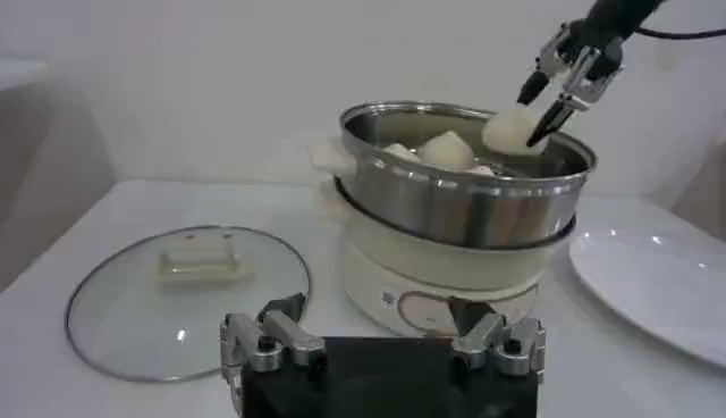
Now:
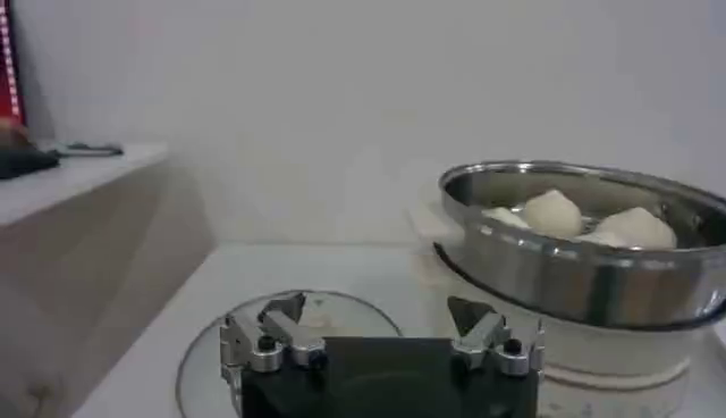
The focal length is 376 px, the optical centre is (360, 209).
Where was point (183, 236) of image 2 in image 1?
[76, 171]
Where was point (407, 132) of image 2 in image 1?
[324, 67]
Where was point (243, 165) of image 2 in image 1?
[143, 92]
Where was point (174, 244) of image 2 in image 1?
[65, 179]
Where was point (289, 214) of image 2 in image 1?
[199, 149]
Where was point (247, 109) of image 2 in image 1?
[145, 28]
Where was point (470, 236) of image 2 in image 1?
[362, 168]
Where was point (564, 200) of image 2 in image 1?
[459, 142]
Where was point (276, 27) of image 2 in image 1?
out of view
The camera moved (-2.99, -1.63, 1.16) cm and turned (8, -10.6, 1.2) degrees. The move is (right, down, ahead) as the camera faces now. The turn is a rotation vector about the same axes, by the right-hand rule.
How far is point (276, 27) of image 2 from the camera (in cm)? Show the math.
In image 1: out of view, so can't triangulate
Depth by eye ~ 63.6 cm
